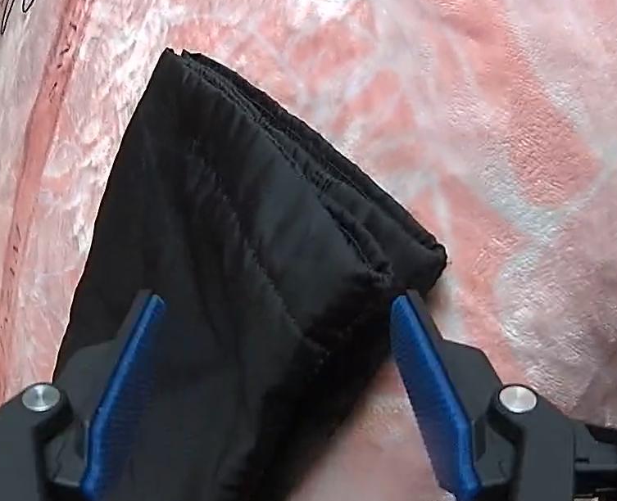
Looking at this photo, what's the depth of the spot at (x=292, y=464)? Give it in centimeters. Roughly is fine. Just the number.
19

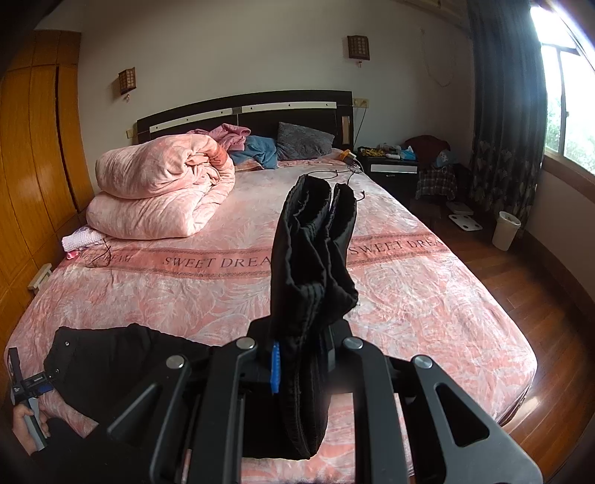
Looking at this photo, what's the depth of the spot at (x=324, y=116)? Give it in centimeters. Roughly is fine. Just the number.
169

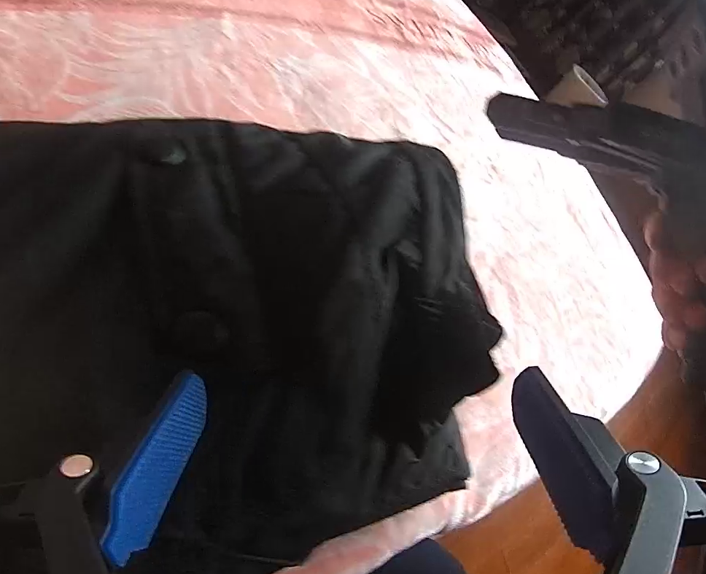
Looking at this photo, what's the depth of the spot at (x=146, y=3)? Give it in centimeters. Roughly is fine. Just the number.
34

